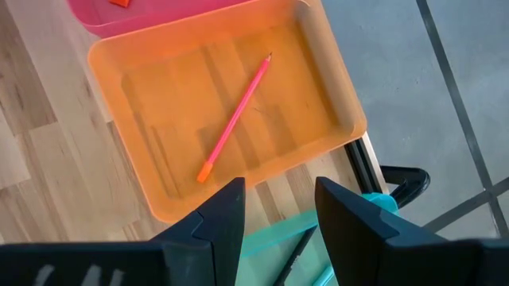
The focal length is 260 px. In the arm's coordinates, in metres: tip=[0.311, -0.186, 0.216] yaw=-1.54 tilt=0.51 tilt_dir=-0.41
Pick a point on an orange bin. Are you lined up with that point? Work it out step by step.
Orange bin: at (159, 94)
Where the gripper would land: (226, 175)
Gap right in the image ~ -0.084 m
Gap up in the image ~ 0.099 m
Image right, in the arm's axes = (cos(yaw), sin(yaw)) = (cos(-1.54), sin(-1.54)) = (0.031, -1.000)
Image up, in the arm's axes = (-sin(yaw), cos(yaw)) = (1.000, 0.031)
Move = gap right * image right + gap up * image up = -0.084 * (0.031, -1.000) + 0.099 * (1.000, 0.031) = (0.096, 0.087) m
New position = tip + move = (0.311, -0.186) + (0.096, 0.087) = (0.407, -0.099) m
Distance to move = sqrt(0.096**2 + 0.087**2) = 0.130 m
Lined up (within 0.02 m)? 0.130 >= 0.02, so no
